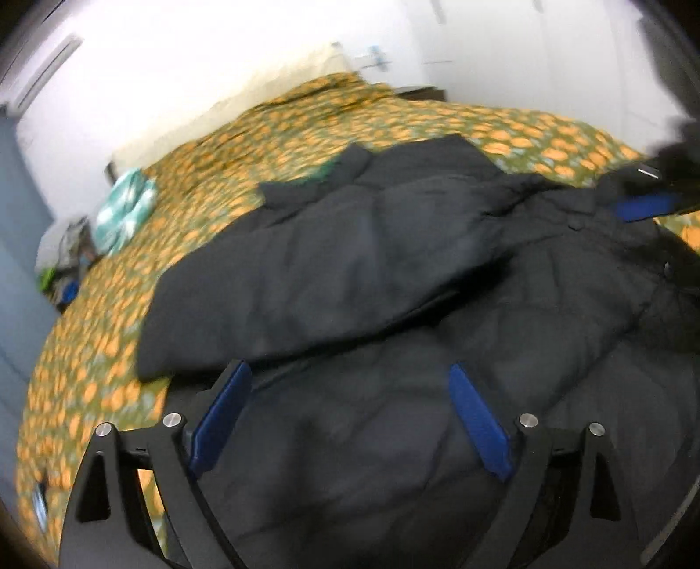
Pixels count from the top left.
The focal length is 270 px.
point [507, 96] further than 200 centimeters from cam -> no
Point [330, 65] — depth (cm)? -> 124.5 centimeters
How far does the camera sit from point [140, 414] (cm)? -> 24.2 centimeters
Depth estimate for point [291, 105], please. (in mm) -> 1209 millimeters
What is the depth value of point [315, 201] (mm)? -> 423 millimeters
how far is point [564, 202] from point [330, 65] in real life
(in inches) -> 64.4 inches
